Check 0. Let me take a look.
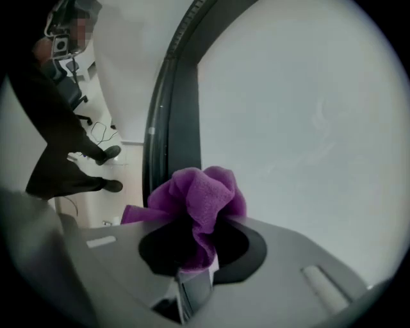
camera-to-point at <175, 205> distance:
0.09 meters
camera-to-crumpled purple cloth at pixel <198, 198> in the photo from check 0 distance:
0.08 meters
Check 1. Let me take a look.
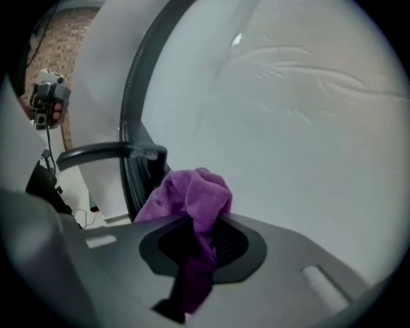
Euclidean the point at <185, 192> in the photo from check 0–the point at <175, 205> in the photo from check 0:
0.02 meters
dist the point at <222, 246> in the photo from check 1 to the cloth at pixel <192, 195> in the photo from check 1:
0.06 meters
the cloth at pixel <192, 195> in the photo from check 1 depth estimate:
0.09 meters
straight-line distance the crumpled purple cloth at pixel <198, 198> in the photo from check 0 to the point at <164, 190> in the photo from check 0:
0.04 meters
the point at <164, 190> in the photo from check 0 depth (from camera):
0.09 meters
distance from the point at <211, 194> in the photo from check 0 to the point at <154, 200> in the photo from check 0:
0.06 meters
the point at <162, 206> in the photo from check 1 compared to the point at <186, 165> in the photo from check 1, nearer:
the point at <162, 206> in the photo from check 1
